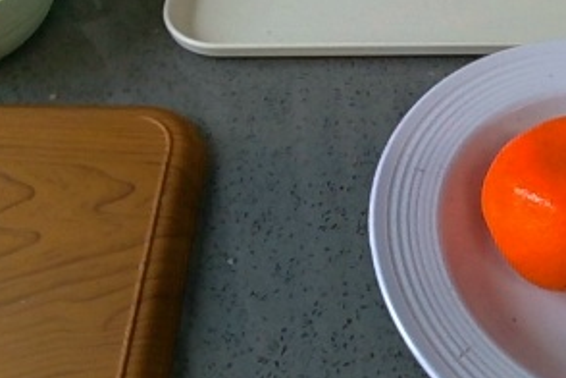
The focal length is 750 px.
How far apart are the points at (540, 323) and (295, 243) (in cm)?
11.5
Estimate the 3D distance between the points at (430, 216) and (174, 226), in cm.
11.8
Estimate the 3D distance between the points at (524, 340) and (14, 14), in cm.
29.7
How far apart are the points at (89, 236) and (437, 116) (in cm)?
16.6
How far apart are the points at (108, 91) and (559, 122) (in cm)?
24.2
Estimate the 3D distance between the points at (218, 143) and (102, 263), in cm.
9.2
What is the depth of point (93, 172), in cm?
36.0
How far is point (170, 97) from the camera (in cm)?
40.7
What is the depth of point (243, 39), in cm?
43.2
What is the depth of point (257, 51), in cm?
42.8
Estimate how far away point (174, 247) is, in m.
0.334
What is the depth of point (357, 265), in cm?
34.0
